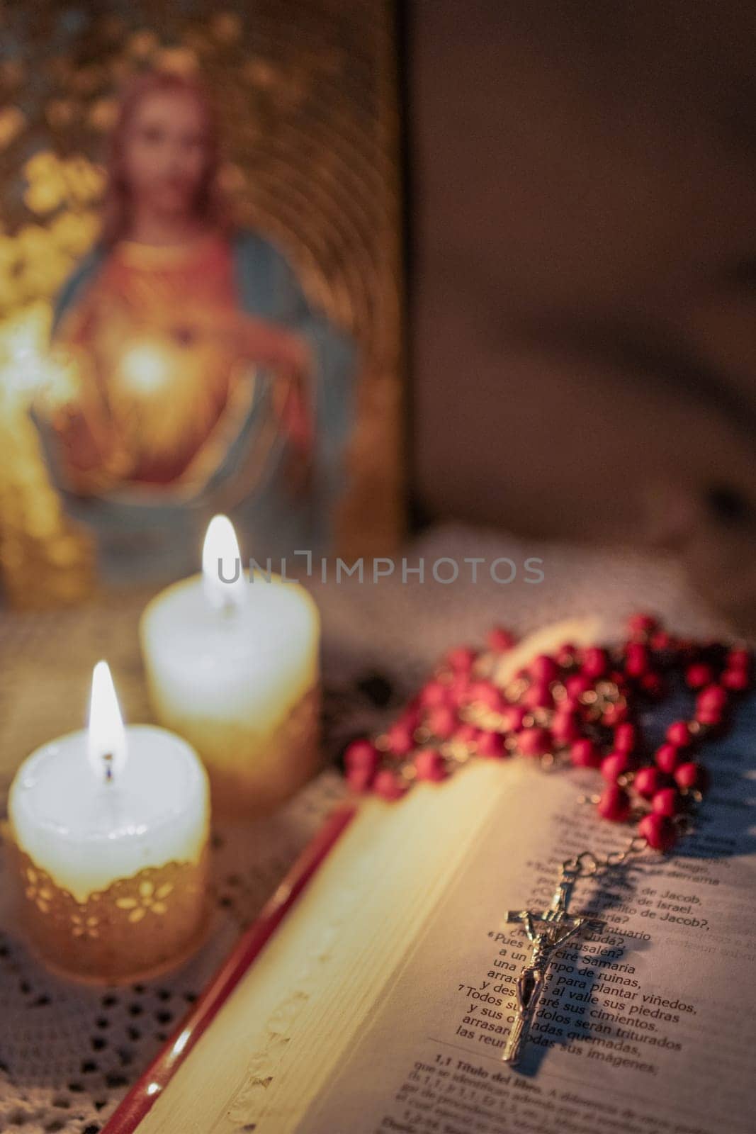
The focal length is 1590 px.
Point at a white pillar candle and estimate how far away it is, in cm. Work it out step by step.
Location: (113, 844)
Edges: (103, 663), (115, 980)
Size in the image = √((115 − 103)² + (980 − 663)²) = 317 px
Actual size ≈ 6.8 cm
Depth = focal length × actual size ÷ size in the image = 1590 × 6.8 ÷ 317 = 34.1 cm
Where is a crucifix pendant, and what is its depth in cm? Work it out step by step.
Location: (540, 955)
Edges: (506, 1062), (567, 865)
Size in the image = √((567 − 506)² + (1062 − 865)²) = 206 px
Actual size ≈ 4.2 cm
Depth = focal length × actual size ÷ size in the image = 1590 × 4.2 ÷ 206 = 32.4 cm
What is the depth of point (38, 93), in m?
0.395
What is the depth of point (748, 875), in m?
0.329
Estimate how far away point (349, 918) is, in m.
0.338
